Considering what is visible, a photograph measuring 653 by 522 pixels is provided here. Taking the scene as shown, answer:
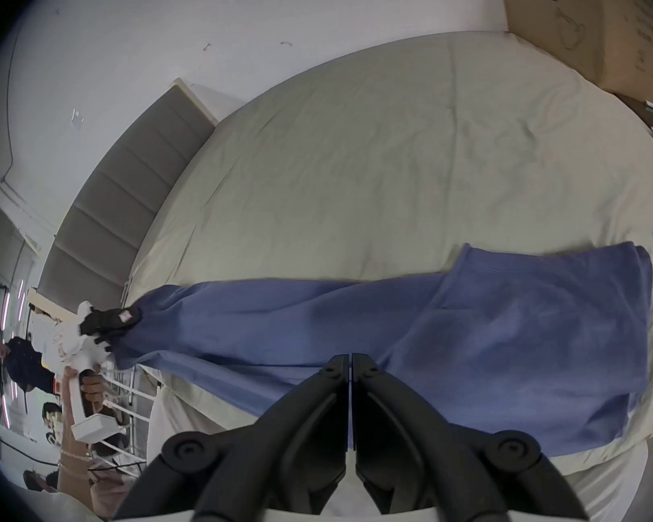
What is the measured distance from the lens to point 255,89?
2.961ft

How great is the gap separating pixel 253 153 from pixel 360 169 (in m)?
0.322

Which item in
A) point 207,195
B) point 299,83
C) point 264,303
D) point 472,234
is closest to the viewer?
point 472,234

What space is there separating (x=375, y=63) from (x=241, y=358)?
0.758 m

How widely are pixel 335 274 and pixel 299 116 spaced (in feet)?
1.470

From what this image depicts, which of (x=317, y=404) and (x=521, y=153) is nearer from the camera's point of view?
(x=317, y=404)

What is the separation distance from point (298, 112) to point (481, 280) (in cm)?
55.2

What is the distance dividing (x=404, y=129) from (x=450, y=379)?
0.316 metres

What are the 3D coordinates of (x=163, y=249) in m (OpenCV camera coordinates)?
(-0.440, -0.032, 0.523)

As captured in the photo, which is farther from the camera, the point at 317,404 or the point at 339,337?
the point at 339,337

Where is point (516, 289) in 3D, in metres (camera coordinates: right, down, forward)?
(0.146, 0.023, 0.137)

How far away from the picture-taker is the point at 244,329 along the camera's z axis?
0.242 meters

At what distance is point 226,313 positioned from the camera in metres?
0.267

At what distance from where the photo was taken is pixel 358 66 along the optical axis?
1.727 ft

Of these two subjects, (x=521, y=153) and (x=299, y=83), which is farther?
(x=299, y=83)

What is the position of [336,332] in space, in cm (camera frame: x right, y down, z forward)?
(0.8, 6.2, 19.3)

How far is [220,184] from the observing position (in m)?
0.497

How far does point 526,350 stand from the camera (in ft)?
0.377

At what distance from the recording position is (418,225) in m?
0.209

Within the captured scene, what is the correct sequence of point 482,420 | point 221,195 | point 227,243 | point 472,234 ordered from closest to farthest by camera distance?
point 482,420
point 472,234
point 227,243
point 221,195

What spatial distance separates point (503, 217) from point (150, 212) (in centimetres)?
109.1

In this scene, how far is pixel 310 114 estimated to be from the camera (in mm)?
454

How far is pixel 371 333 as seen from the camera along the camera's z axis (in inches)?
7.06
